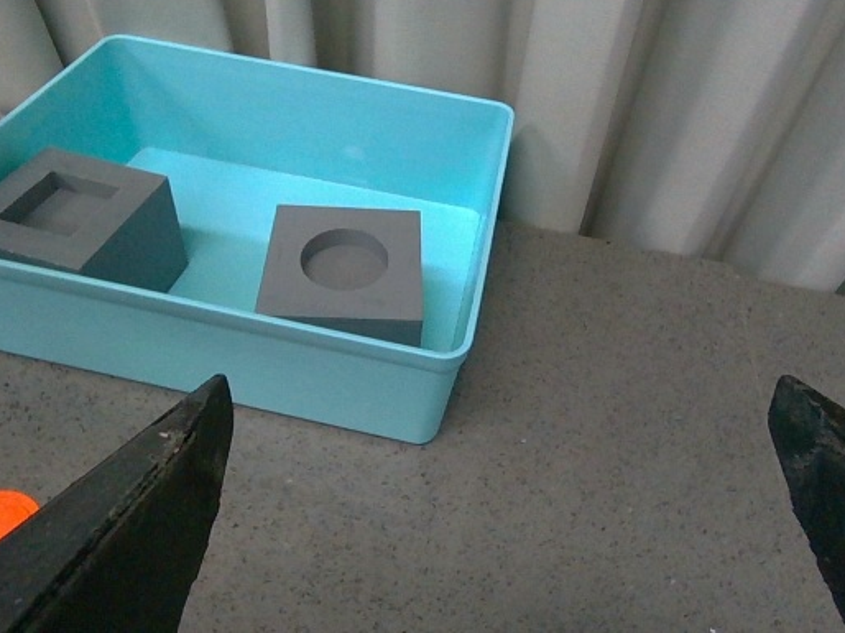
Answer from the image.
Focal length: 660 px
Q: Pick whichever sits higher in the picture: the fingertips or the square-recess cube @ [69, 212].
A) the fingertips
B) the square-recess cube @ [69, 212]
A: B) the square-recess cube @ [69, 212]
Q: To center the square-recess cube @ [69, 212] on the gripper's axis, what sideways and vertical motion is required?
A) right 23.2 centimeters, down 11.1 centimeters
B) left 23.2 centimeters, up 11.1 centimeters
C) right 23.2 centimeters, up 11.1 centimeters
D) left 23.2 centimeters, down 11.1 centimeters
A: D) left 23.2 centimeters, down 11.1 centimeters
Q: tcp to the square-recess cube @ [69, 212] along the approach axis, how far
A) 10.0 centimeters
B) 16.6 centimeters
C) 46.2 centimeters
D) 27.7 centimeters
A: D) 27.7 centimeters
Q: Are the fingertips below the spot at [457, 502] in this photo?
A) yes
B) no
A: B) no
